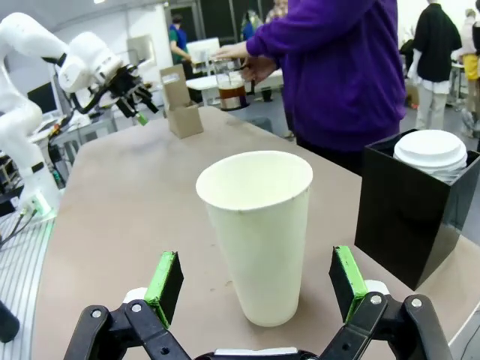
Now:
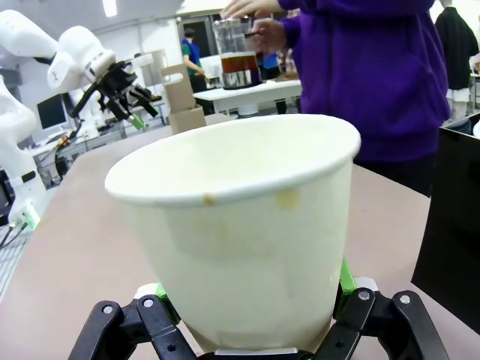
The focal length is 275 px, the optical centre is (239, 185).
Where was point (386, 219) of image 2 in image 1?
[342, 203]
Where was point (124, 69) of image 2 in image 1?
[131, 73]
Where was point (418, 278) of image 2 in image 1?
[359, 243]
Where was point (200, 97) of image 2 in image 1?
[190, 86]
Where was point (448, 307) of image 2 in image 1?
[380, 264]
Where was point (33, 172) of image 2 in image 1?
[41, 163]
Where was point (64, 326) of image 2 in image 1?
[107, 285]
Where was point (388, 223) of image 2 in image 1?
[343, 206]
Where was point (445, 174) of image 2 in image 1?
[369, 176]
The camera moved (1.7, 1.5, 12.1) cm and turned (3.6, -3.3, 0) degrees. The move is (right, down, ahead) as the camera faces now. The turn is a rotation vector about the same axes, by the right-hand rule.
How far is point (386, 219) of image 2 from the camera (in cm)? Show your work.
Same point in image 1: (342, 203)
Lens distortion: too large to triangulate
Estimated depth ≈ 29.3 cm
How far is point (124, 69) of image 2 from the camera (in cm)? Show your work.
Same point in image 1: (131, 73)
Lens distortion: too large to triangulate
Estimated depth ≈ 57.9 cm
